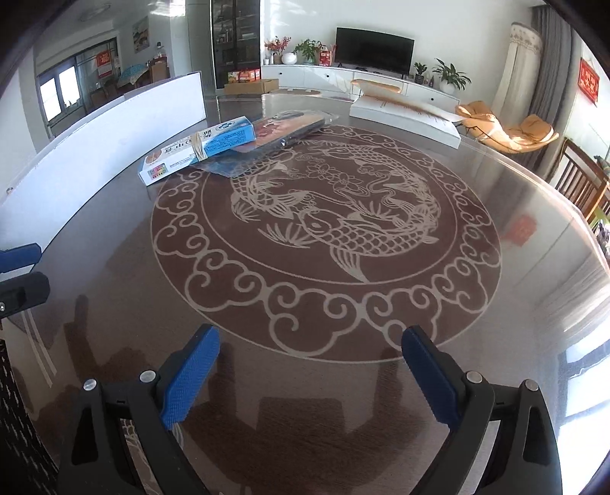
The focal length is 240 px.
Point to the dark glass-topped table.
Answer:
(342,380)

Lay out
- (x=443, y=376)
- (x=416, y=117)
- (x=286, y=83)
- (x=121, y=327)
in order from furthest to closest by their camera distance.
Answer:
1. (x=286, y=83)
2. (x=416, y=117)
3. (x=121, y=327)
4. (x=443, y=376)

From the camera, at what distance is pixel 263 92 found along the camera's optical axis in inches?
88.32

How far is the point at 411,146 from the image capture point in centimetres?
30.0

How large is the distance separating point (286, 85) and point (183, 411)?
127.35 inches

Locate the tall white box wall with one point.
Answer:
(95, 133)

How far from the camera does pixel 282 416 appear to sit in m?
0.099

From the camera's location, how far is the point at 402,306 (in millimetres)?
140

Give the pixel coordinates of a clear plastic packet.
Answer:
[286, 128]

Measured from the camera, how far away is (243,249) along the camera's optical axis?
0.538 feet

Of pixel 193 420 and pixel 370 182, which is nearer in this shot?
pixel 193 420

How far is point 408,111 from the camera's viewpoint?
14.13 inches

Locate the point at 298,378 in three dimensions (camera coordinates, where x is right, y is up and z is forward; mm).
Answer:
(-6, -62, 112)

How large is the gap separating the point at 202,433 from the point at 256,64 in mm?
3499

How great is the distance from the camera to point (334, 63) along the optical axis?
2.067m

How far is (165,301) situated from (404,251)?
176mm

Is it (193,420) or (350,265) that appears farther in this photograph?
(350,265)

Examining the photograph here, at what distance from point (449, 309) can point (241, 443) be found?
151 mm

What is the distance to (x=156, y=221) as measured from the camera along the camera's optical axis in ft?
0.596

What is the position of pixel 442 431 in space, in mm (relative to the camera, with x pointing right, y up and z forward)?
(74, -96, 89)
